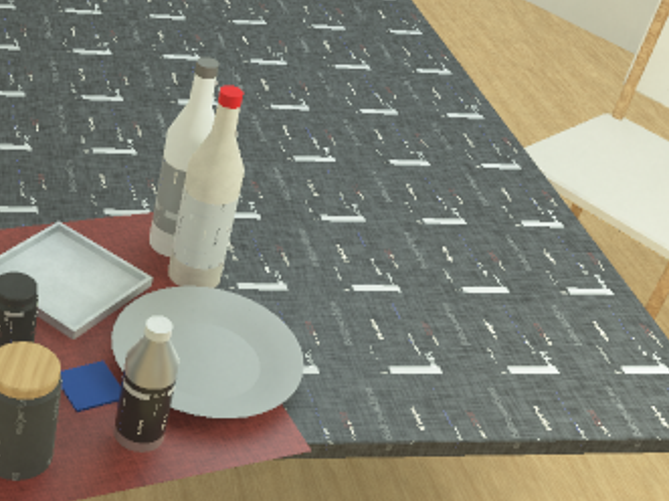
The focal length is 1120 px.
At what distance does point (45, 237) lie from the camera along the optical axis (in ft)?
5.162

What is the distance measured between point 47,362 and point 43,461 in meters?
0.123

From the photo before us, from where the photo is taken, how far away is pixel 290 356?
147.4 cm

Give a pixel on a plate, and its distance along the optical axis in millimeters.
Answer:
(219, 350), 1472 millimeters

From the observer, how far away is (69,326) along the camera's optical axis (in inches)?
55.94

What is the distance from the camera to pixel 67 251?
1564 mm

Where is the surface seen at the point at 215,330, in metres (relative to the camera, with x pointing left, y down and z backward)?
(0.160, 0.108, -1.503)

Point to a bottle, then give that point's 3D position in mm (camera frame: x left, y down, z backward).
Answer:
[209,201], at (166, -66, -1478)

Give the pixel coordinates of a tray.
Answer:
[71,277]

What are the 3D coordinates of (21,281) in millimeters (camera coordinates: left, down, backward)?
(386, 39, -1345)

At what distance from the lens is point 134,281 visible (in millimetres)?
1545

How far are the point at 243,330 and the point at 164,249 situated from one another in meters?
0.191

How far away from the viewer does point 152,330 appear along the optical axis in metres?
1.215

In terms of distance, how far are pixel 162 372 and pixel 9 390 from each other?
0.178 metres

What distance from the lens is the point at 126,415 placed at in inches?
50.09

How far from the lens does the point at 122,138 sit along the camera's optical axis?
1.848m

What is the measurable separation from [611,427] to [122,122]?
91.6cm
